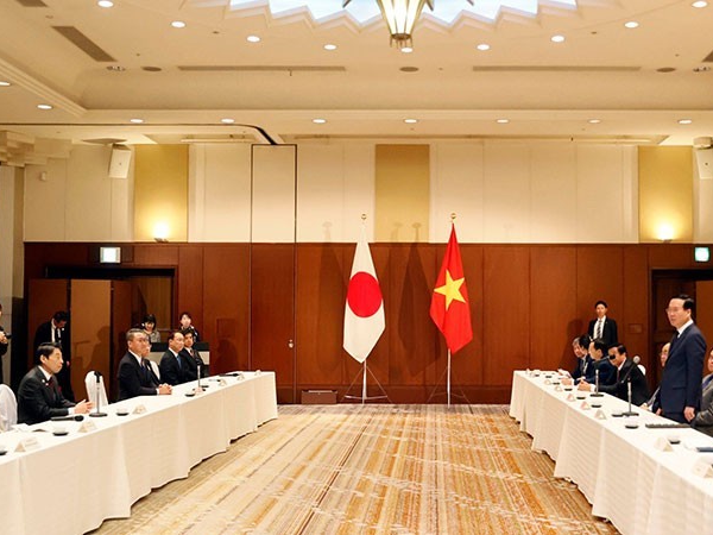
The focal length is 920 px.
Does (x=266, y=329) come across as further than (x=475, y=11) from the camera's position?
Yes

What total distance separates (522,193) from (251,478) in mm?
7571

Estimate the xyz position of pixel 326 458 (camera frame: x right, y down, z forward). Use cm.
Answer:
(-28, 179, 869)

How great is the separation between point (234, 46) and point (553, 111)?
4.05 meters

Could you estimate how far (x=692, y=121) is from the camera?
1172cm

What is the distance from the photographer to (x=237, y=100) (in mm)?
11650

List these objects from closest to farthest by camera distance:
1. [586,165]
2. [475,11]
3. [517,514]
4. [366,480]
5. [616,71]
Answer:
1. [517,514]
2. [366,480]
3. [475,11]
4. [616,71]
5. [586,165]

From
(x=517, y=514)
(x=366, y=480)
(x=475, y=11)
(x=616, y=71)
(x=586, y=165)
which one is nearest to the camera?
(x=517, y=514)

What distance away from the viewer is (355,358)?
13.3 meters

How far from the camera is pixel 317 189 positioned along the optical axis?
45.7 ft

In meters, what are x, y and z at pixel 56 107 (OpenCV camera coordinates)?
(-3.59, -1.92, 11.21)

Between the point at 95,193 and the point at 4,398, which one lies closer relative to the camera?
the point at 4,398

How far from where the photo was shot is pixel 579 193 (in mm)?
13755

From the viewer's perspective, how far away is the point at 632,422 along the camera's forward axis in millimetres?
5854

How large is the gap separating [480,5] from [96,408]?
561 cm

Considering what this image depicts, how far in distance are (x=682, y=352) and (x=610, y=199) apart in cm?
778

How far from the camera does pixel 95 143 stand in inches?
552

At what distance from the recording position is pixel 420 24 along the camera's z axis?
9.51m

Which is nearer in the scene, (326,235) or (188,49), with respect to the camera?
(188,49)

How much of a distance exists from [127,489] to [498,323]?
8.48 metres

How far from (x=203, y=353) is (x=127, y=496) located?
7.24 meters

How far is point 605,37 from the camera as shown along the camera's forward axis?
9.73 metres

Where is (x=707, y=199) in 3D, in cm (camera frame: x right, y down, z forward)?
(521, -101, 1357)
